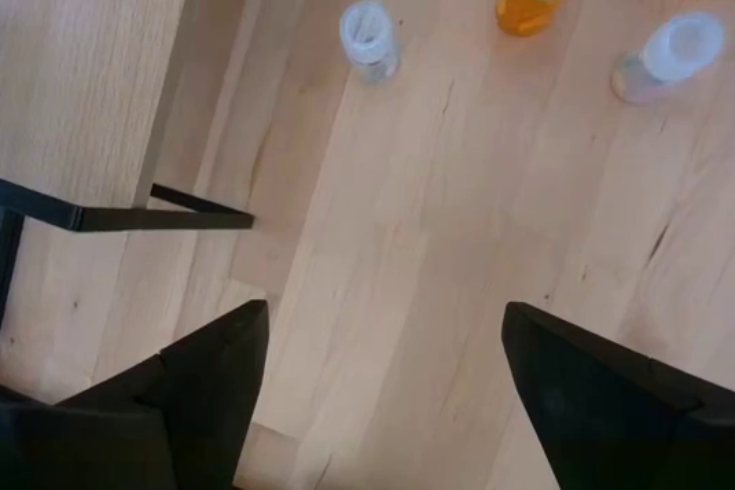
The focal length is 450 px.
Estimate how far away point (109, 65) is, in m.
0.200
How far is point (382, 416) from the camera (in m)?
0.330
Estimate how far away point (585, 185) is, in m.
0.316
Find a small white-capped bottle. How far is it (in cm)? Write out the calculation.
Pixel: (364, 22)
Edge pixels: (345, 48), (393, 36)
Size in pixels = √((393 - 345)² + (48 - 36)²) = 49 px
Actual size ≈ 3.0 cm
Depth = focal length · actual size / size in pixels = 450 · 3.0 / 49 = 27.6 cm
